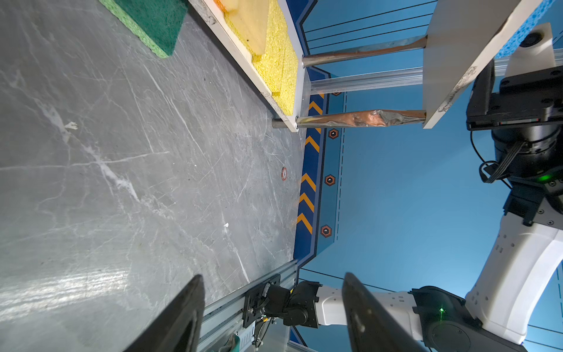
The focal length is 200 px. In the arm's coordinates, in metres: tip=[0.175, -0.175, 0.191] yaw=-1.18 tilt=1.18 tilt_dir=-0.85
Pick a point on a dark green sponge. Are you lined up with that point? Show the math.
Dark green sponge: pixel (153, 18)
Where the gripper would land if lowered straight down: (69, 224)
Gap right in the picture ≈ 0.079 m
Gap up in the picture ≈ 0.177 m
Picture right, in the arm's axes = (cos(yaw), sin(yaw)) = (cos(-1.18), sin(-1.18)) = (0.381, -0.925)
Picture up, in the arm's axes = (-sin(yaw), cos(yaw)) = (0.925, 0.381)
Move = gap right · picture right + gap up · picture up = 0.079 · (0.381, -0.925) + 0.177 · (0.925, 0.381) = (0.194, -0.006) m
New position = tip + move = (0.175, -0.175) + (0.194, -0.006) = (0.369, -0.181) m
Length of the move = √(0.194² + (-0.006)²) = 0.194 m
Lined up (within 0.02 m)? 0.194 ≥ 0.02, so no
